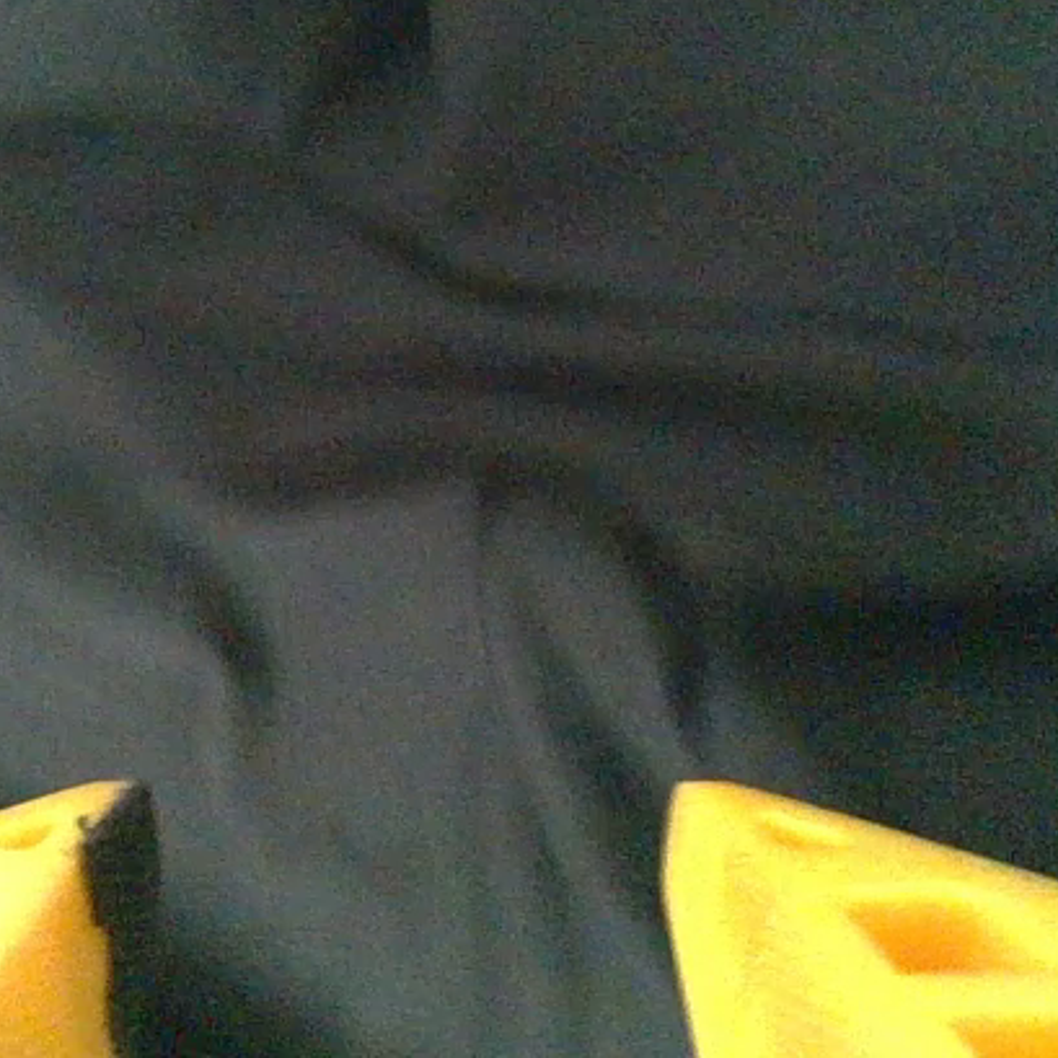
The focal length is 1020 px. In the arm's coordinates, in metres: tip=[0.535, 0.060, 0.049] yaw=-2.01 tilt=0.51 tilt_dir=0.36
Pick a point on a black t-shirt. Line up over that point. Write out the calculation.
Black t-shirt: at (487, 332)
Spot straight below the gripper: (512, 709)
Error right in the picture ≈ -0.003 m
Error up in the picture ≈ 0.046 m
Picture right, in the arm's axes = (cos(yaw), sin(yaw)) = (cos(-2.01), sin(-2.01)) = (-0.425, -0.905)
Picture up, in the arm's axes = (-sin(yaw), cos(yaw)) = (0.905, -0.425)
Move = error right * picture right + error up * picture up = -0.003 * (-0.425, -0.905) + 0.046 * (0.905, -0.425) = (0.043, -0.017) m
Goal = tip + move = (0.535, 0.060) + (0.043, -0.017) = (0.578, 0.043) m
Length of the move = sqrt(0.043^2 + (-0.017)^2) = 0.046 m
Lined up before moving (within 0.02 m)? 0.046 >= 0.02, so no
